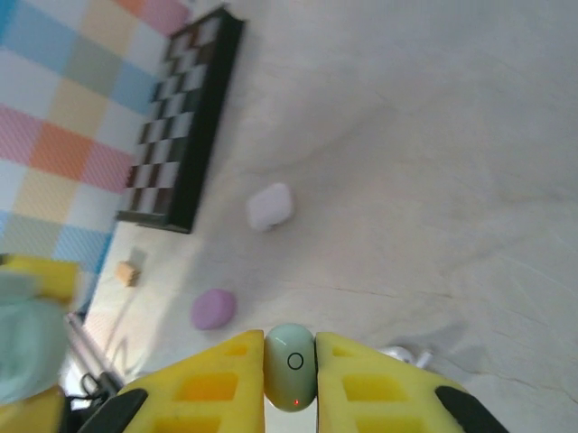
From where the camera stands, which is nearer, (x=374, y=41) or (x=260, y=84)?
(x=374, y=41)

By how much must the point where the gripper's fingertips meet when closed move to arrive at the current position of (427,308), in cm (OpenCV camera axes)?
(10.9, 3.5, 18.1)

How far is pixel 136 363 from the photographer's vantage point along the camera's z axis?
526 millimetres

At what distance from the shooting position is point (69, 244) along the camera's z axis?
0.702 m

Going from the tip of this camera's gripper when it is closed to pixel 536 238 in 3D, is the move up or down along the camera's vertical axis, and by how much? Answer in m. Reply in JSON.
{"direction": "up", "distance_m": 0.021}

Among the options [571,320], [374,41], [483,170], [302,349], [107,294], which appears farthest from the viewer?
[107,294]

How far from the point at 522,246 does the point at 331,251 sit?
0.158 metres

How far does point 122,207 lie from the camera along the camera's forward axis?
60.2 centimetres

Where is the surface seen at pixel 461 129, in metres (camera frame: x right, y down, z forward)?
(0.146, -0.073, 0.291)

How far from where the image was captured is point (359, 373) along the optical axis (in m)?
0.069

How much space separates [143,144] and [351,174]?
0.412 metres

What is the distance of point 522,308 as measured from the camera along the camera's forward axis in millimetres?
234

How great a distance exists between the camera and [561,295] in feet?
0.729

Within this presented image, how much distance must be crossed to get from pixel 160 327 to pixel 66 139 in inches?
16.39

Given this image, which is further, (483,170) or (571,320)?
(483,170)

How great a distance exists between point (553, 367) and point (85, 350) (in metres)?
0.704

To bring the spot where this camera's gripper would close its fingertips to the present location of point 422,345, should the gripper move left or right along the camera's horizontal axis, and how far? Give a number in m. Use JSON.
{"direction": "right", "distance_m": 0.104}

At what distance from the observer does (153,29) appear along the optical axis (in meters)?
0.737

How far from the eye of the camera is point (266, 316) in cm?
38.0

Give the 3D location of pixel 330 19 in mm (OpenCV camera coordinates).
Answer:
(56, -245, 435)

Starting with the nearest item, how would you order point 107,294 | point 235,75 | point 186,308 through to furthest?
point 186,308 < point 235,75 < point 107,294

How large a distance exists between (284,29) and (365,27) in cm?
14.5

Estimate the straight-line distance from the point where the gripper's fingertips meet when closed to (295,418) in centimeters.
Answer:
27.7

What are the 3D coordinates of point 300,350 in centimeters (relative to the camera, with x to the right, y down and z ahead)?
(0.4, 3.2, 8.5)

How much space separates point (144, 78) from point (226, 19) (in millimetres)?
288

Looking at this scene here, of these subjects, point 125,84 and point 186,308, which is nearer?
point 186,308

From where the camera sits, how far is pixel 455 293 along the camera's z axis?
26.3 cm
